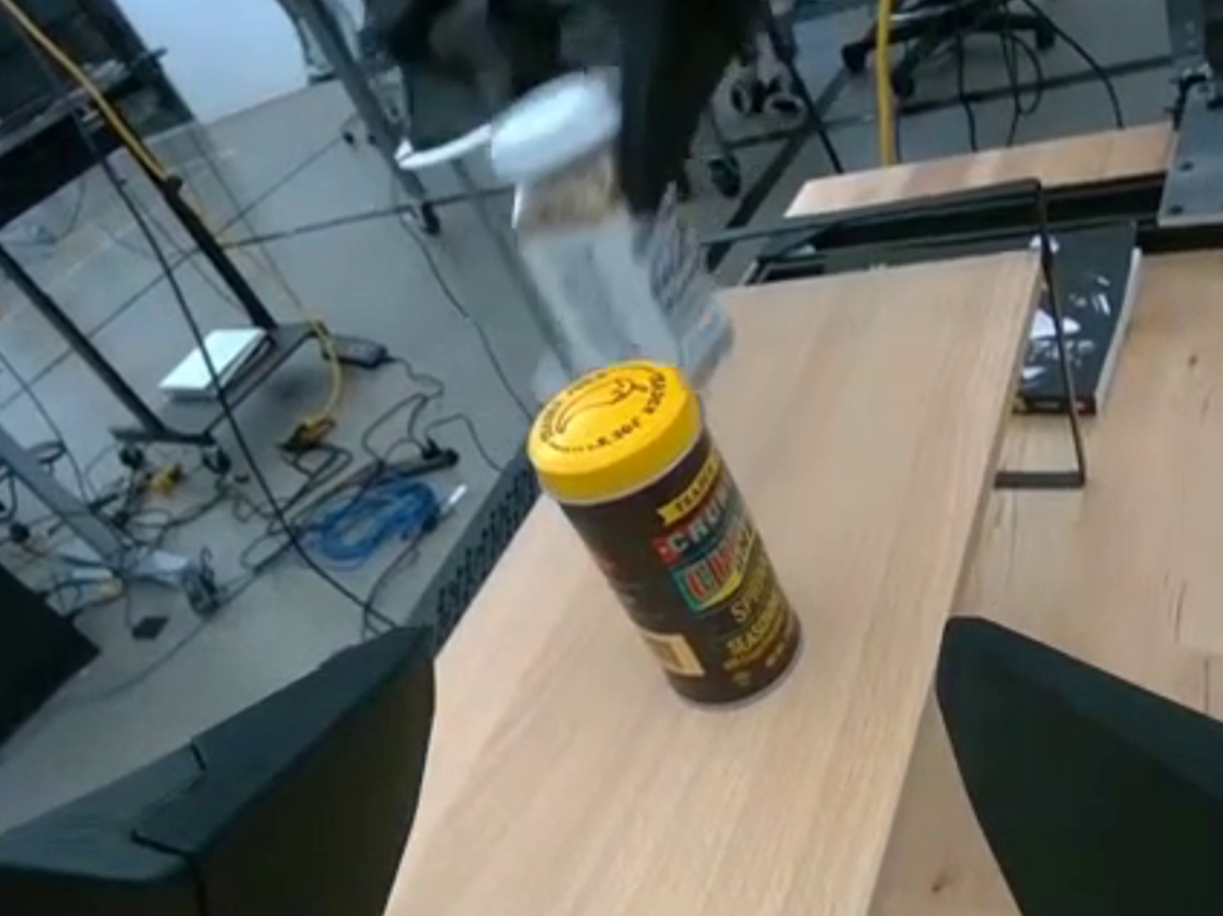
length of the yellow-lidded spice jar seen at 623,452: 11.4 centimeters.
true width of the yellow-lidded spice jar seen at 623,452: 4.4 centimeters.
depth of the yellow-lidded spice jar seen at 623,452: 24.3 centimeters.
